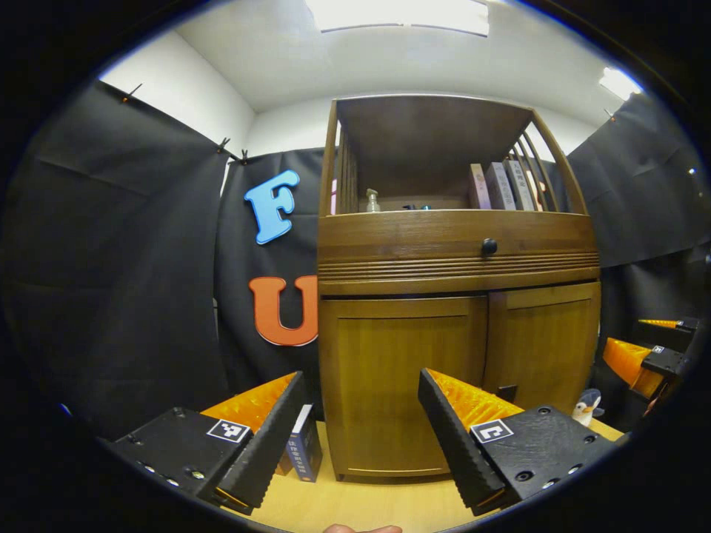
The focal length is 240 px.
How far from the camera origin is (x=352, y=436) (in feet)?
1.103

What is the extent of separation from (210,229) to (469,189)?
0.950 m

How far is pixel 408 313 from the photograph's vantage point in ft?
1.102

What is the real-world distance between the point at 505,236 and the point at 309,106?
2017mm

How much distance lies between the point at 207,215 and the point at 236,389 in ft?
2.700

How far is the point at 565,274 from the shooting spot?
0.287 meters

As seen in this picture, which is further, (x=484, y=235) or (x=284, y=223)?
(x=284, y=223)

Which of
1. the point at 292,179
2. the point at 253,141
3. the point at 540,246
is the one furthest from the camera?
the point at 253,141

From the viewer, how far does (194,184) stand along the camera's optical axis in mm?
724

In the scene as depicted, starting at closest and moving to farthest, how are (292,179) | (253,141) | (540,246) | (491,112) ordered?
(540,246), (491,112), (292,179), (253,141)

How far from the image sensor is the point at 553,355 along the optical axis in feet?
0.913

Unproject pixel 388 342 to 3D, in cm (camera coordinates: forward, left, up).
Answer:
(33.9, -4.9, -13.1)

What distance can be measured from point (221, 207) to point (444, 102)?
3.055 ft

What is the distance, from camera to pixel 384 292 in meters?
0.341

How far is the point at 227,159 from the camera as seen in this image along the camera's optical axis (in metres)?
0.869

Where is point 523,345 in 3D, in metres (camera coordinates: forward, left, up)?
(0.294, -0.270, -0.146)

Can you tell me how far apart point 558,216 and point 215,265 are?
1.071 meters

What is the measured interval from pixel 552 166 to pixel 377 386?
140.3 cm

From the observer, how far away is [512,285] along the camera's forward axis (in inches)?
12.06

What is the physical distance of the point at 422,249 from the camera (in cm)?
34.5

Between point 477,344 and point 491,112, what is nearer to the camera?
point 477,344

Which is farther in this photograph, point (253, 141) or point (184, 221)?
point (253, 141)

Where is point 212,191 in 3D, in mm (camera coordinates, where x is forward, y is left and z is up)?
(811, 596, 353)
